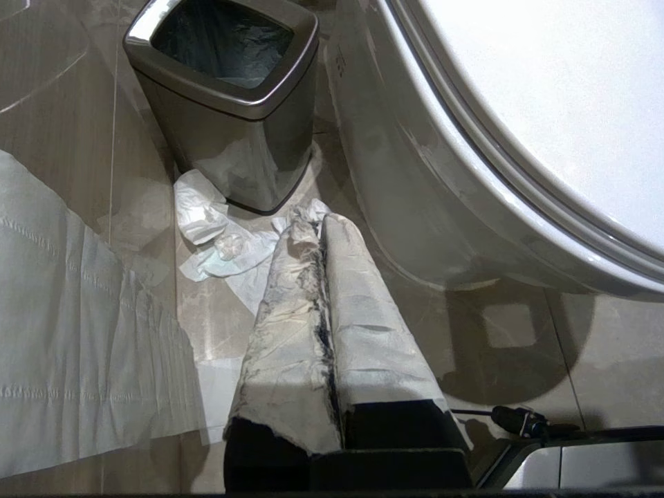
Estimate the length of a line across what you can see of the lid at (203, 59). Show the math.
Actual size ≈ 22.7 cm
Endpoints: (129, 59), (312, 59)
Apparent size = 312 - 129 = 183 px
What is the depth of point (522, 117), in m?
0.32
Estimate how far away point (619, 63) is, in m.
0.33
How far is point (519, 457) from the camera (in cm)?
43.3
